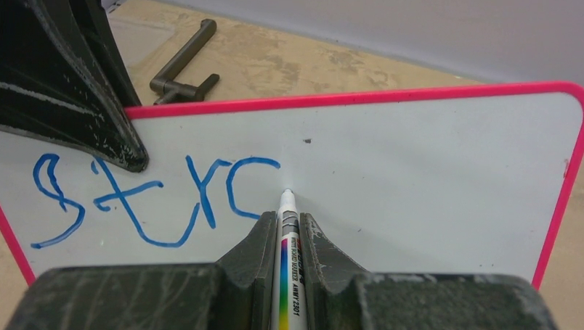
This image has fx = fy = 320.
Hey, which is nearer the camera, the point at x=226, y=32 or the point at x=376, y=129?
the point at x=376, y=129

Hey, which is nearer the camera, the point at x=541, y=19 or the point at x=32, y=97?
the point at x=32, y=97

Hey, which is nearer the camera, the point at x=381, y=108 or the point at x=185, y=289?
the point at x=185, y=289

I'd like the distance from the camera to the point at x=45, y=117.
146 mm

